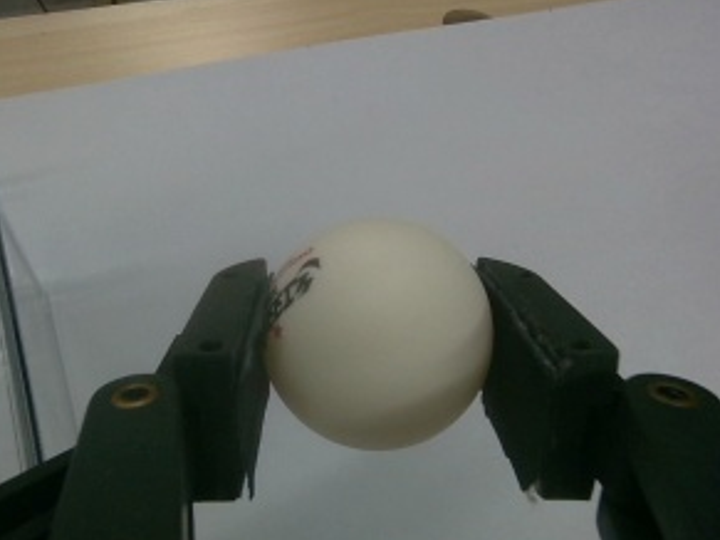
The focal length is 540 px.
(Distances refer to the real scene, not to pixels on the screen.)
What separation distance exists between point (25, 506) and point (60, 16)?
367mm

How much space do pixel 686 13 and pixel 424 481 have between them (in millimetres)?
432

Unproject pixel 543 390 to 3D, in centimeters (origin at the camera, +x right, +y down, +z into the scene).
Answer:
(2.2, 1.4, 6.6)

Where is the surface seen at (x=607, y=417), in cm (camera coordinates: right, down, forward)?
(3.0, 1.8, 6.7)

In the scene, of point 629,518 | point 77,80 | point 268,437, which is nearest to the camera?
point 629,518

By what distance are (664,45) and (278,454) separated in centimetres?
39.9

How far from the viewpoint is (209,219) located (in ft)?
0.790

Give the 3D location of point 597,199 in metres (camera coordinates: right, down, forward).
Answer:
(0.127, -0.038, 0.299)

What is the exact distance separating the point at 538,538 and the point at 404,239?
6.49 inches

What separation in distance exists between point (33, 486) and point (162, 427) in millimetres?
17

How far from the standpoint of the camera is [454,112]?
316 mm

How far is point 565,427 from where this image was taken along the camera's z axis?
6.7cm

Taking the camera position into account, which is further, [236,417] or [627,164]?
[627,164]

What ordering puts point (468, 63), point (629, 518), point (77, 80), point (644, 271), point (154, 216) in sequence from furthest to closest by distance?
point (468, 63)
point (77, 80)
point (644, 271)
point (154, 216)
point (629, 518)

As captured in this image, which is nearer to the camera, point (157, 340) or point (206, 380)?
point (206, 380)

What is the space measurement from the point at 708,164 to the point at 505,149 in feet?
0.425

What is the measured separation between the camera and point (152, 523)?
1.94 inches

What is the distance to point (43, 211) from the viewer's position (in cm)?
22.5

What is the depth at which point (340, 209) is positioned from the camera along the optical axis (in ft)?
0.851

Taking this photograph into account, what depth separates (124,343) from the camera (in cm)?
20.1

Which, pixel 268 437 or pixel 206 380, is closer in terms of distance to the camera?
pixel 206 380

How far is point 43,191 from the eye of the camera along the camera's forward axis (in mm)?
230

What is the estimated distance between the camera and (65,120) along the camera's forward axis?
0.841 ft
